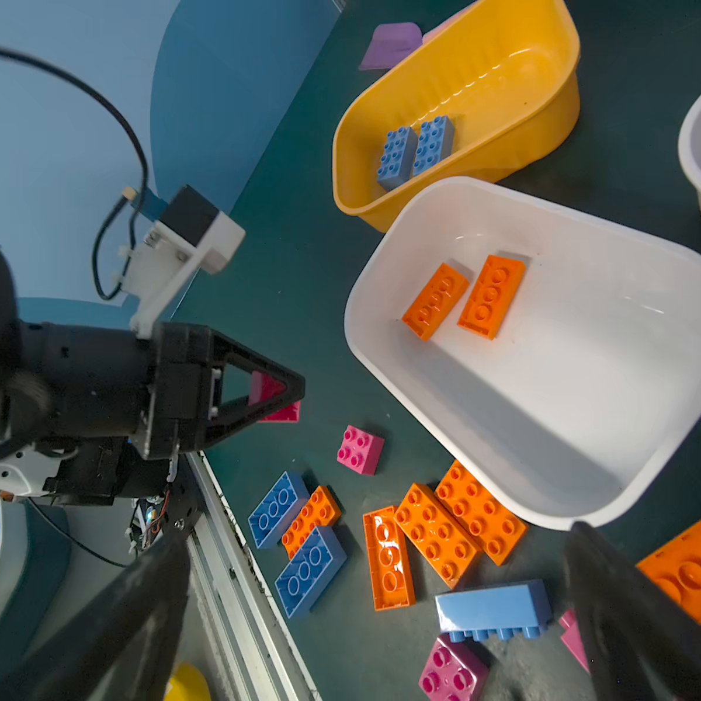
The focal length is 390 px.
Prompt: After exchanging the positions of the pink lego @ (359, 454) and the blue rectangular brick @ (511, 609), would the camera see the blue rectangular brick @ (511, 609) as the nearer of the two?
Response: no

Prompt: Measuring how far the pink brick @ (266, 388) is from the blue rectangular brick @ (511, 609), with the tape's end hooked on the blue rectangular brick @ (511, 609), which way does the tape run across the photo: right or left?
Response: left

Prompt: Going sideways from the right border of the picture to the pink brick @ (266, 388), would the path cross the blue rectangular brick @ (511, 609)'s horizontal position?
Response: yes

